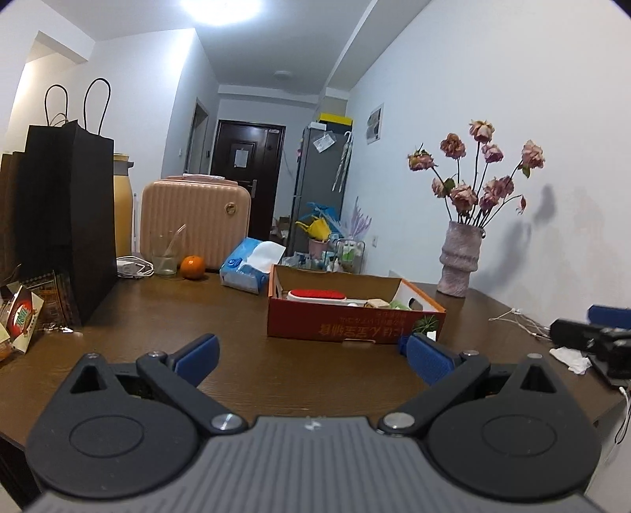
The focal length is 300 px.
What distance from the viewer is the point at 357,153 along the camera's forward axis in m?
3.009

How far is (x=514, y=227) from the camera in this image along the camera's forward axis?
87.0cm

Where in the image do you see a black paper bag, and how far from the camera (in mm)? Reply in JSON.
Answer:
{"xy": [67, 221], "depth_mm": 323}

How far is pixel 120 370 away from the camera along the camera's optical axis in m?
0.078

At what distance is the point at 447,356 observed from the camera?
0.333 ft

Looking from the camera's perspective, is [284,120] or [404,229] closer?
[404,229]

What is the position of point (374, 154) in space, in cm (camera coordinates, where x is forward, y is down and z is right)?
(247.1, -97.3, 53.6)

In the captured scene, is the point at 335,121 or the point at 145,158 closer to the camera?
the point at 145,158

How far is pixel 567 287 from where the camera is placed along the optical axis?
0.621 metres

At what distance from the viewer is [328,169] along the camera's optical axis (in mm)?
3294

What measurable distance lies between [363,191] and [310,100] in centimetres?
271.5

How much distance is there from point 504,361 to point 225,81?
5052mm

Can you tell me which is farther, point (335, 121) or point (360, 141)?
point (335, 121)

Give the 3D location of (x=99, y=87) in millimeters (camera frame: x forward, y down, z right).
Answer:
(2177, -1955, -2396)

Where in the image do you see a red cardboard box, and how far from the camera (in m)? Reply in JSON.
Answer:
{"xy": [355, 326], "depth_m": 0.492}

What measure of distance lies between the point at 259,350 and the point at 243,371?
64mm

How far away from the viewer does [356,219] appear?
2823mm

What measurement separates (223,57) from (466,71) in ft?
10.772

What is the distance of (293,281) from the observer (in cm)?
69.0
